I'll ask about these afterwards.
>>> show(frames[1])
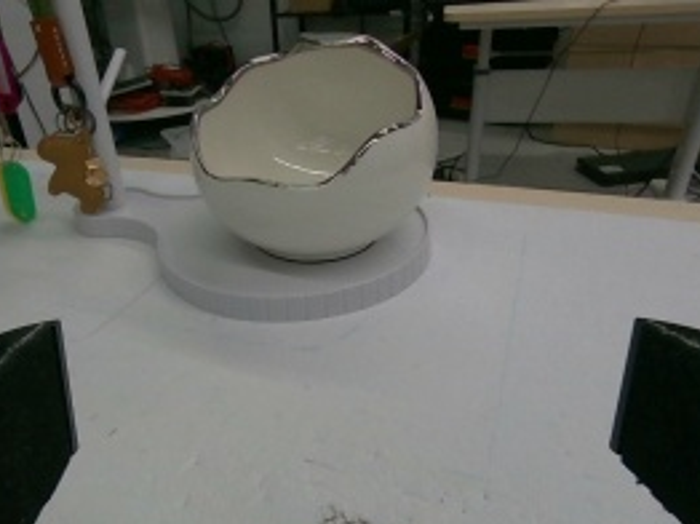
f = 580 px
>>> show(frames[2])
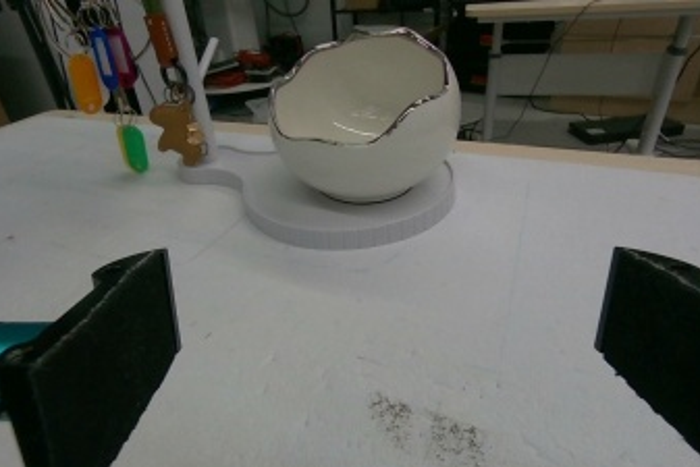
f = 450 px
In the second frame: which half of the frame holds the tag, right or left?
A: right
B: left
B: left
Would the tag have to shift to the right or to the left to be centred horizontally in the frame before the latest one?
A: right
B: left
A: right
